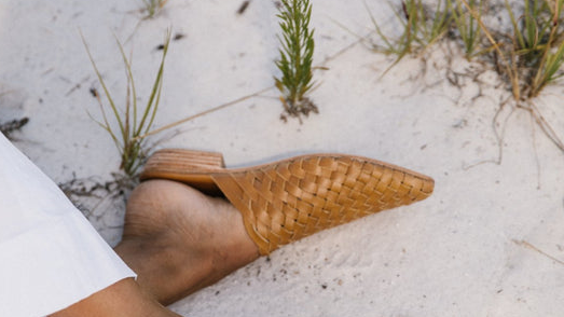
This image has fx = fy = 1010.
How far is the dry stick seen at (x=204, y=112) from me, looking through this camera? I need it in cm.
about 99.8 cm
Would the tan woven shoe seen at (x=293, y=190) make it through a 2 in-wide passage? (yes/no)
no
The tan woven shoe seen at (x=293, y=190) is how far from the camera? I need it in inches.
about 34.7 in
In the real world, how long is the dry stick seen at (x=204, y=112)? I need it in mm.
about 138 mm
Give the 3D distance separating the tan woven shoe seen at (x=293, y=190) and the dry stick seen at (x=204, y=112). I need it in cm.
about 16.5 cm
